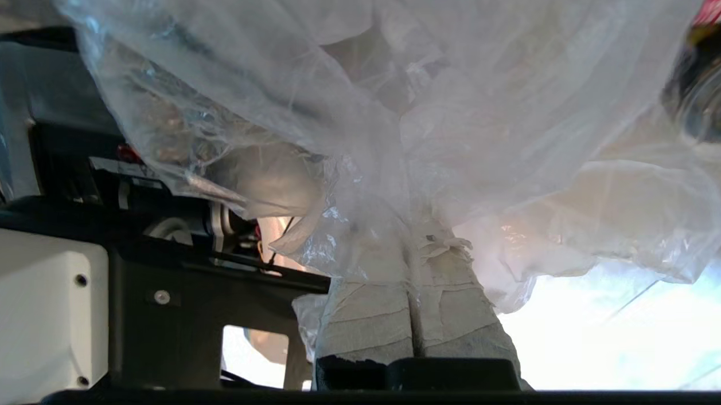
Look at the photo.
farther from camera: the spot at (x=57, y=90) or the spot at (x=677, y=335)?
=> spot at (x=677, y=335)
How far does the camera sit from the spot at (x=615, y=287), in inches? No need to be exact. Digits only.
=> 31
Between the spot at (x=57, y=90) and the spot at (x=683, y=342), how far is it, in inches? No need to be exact. Digits only.
=> 50
From this vantage point, how far off is the spot at (x=653, y=299), in inches? No need to be exact. Digits only.
=> 31
So how far away from us is the spot at (x=683, y=342) in this picture, in inches? No need to be exact. Digits only.
=> 33
Depth estimate for the spot at (x=610, y=317), please. (in inches) No need to be exact. Digits only.
=> 32
Camera distance of the spot at (x=609, y=336), in inches? No need to be exact. Digits only.
=> 34
